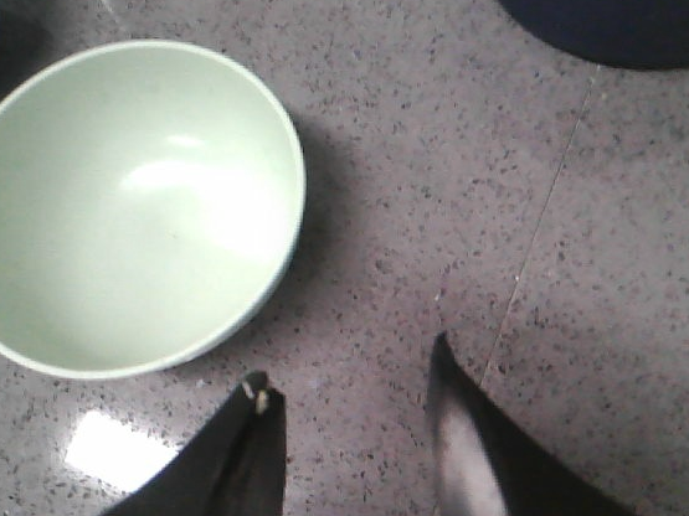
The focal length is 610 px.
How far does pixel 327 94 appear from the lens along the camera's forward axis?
29.2 cm

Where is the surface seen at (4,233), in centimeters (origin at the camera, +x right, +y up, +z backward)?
(-13.1, 0.9, -23.6)

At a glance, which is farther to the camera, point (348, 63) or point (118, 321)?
point (348, 63)

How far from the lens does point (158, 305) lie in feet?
0.846

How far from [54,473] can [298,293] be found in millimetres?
120

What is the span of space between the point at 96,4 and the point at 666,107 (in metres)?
0.284

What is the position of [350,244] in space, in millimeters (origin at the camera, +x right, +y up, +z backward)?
(3, 6, -267)

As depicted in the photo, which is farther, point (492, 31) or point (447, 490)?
point (492, 31)

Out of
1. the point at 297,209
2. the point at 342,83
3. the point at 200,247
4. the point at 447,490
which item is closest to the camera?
the point at 447,490

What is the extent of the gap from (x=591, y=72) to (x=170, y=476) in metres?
0.274

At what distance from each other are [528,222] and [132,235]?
173mm

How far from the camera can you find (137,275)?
26.3 centimetres

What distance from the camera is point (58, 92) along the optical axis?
0.242m

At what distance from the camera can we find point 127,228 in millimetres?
270

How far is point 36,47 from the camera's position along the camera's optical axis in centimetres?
30.9

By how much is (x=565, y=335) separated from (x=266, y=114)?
0.147 m

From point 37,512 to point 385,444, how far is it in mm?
138

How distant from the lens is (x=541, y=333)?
0.819ft

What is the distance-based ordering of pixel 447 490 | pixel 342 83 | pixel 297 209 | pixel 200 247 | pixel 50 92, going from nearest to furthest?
pixel 447 490, pixel 297 209, pixel 50 92, pixel 200 247, pixel 342 83

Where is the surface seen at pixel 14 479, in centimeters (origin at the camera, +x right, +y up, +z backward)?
(-13.1, -8.8, -24.6)

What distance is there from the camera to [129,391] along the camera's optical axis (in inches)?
9.99

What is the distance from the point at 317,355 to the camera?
0.253 metres
